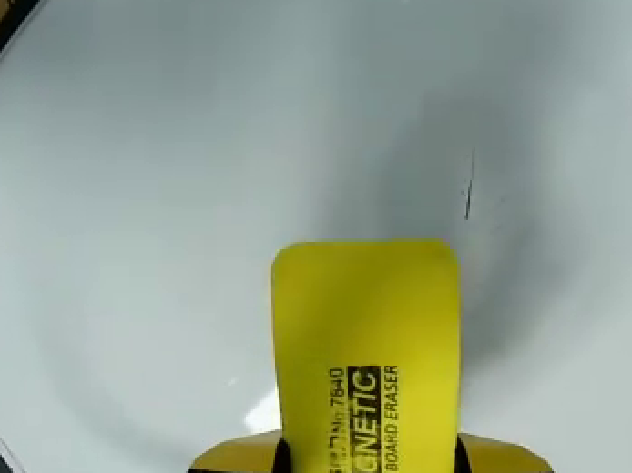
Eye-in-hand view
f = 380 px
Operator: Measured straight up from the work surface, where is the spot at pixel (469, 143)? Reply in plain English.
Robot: Its height is 0.0 centimeters.
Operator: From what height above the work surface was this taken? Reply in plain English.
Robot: The camera is at 15.2 centimeters.
